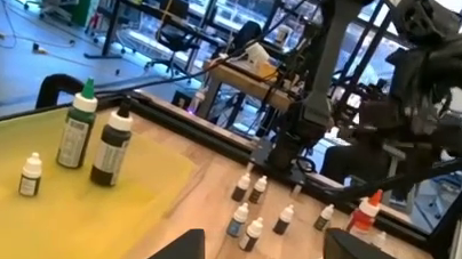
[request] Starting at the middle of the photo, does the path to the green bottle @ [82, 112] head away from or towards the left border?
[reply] Towards
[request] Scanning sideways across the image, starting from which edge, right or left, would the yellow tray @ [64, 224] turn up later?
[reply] Right
